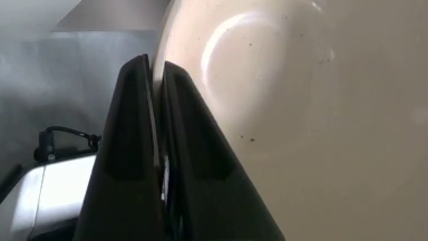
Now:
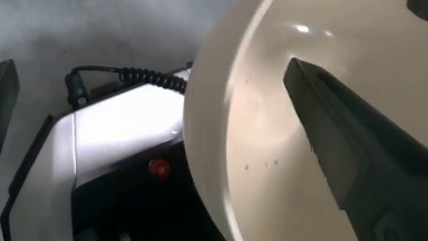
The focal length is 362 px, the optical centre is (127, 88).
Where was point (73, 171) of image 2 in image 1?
[32, 221]
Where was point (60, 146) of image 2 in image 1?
[25, 196]
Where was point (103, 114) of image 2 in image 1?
[68, 172]
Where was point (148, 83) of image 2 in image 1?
hidden
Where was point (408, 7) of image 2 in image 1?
hidden
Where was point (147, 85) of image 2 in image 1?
hidden
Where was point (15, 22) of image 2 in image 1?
out of view
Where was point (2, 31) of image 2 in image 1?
out of view
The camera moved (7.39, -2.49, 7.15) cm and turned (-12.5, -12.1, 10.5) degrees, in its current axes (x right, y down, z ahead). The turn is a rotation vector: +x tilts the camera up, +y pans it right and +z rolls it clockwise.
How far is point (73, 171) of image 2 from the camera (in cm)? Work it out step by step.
Match in image 1: (32, 221)
Lens distortion: small
With the camera's turn undone = (32, 221) rotated by (12.5, 12.1, -10.5) degrees = (130, 142)
Parallax in x = 130 - 73 = 57 px
Pixels from centre = 130 - 127 = 3 px
Depth = (focal length * move right - pixels from centre * move ahead) / parallax = (362 * 7.39 - 3 * 7.15) / 57 = (2675.18 - 21.45) / 57 = 2653.73 / 57 = 46.6 cm
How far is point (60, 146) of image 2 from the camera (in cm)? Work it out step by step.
Match in image 1: (25, 196)
Lens distortion: small
With the camera's turn undone = (25, 196) rotated by (12.5, 12.1, -10.5) degrees = (119, 121)
Parallax in x = 119 - 60 = 59 px
Pixels from centre = 119 - 127 = -8 px
Depth = (focal length * move right - pixels from centre * move ahead) / parallax = (362 * 7.39 - (-8) * 7.15) / 59 = (2675.18 - (-57.2)) / 59 = 2732.38 / 59 = 46.3 cm
